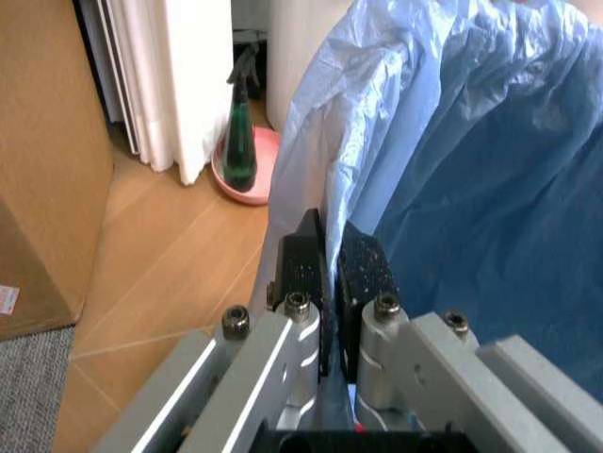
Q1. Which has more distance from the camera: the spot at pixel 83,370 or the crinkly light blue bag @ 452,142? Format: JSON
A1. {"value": "spot at pixel 83,370"}

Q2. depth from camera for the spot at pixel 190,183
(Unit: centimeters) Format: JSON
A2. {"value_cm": 69.6}

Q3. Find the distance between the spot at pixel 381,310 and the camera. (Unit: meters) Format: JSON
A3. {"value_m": 0.086}

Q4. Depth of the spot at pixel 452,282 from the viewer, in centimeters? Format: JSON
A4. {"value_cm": 26.8}

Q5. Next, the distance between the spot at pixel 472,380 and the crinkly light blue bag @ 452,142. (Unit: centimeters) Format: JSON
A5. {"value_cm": 16.0}

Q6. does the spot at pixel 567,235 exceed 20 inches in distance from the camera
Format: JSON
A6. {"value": false}

